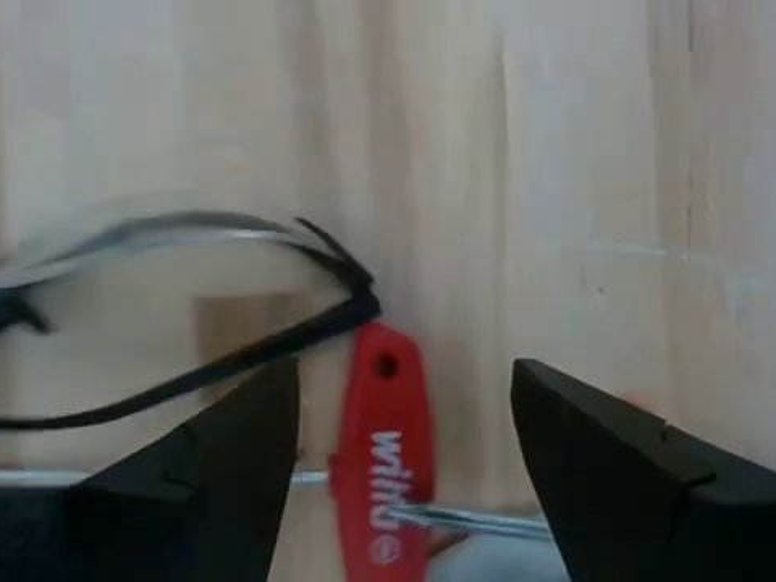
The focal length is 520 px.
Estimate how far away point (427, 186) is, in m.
0.140
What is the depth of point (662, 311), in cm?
14.6
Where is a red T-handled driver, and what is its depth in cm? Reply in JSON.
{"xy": [380, 463], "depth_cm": 12.5}
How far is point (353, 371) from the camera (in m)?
0.133
